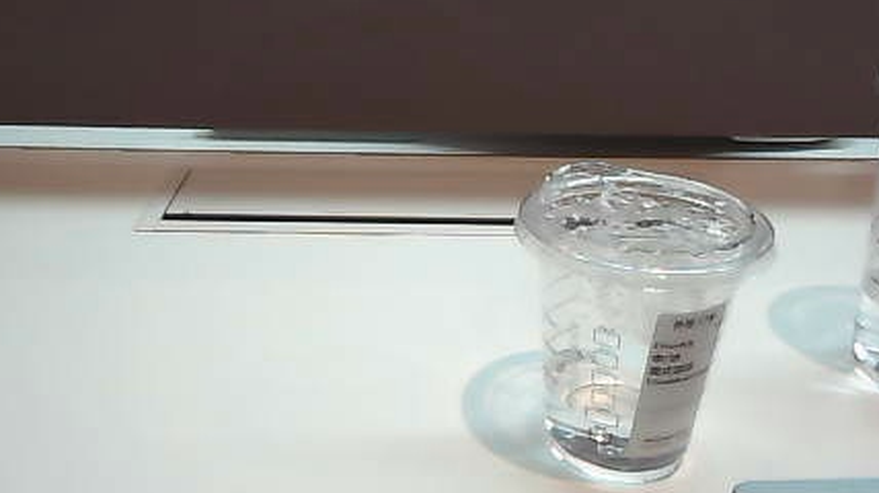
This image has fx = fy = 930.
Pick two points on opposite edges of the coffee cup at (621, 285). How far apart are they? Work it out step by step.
True size ≈ 12.2 cm
Opposite edges: (553, 445), (668, 175)
Size in pixels = √((668 - 553)² + (445 - 175)²) = 293 px
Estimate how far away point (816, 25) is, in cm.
68.4
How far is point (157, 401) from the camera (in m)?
0.430
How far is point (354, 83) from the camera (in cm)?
71.1
